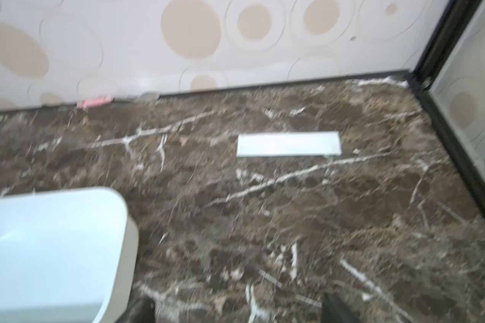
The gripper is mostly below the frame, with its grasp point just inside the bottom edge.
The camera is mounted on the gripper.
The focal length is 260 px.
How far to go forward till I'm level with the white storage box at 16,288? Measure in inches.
about 6.0 inches
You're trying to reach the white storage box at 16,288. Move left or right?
left
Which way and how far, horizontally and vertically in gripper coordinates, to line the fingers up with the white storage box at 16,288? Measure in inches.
left: 10.9 inches and down: 7.3 inches
